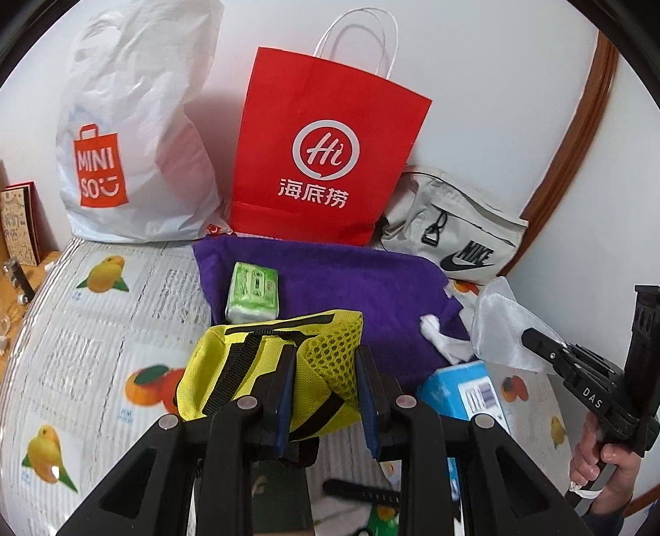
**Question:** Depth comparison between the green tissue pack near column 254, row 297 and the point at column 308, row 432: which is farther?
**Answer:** The green tissue pack near column 254, row 297

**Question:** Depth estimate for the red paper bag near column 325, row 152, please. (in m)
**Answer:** About 0.316 meters

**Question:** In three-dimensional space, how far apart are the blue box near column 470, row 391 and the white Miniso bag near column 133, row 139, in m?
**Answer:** About 0.440 meters

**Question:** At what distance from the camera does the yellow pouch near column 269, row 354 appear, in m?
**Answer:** About 0.112 meters

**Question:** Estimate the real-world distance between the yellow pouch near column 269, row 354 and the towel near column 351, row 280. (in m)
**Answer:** About 0.276 meters

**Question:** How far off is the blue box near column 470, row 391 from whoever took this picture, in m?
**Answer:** About 0.231 meters

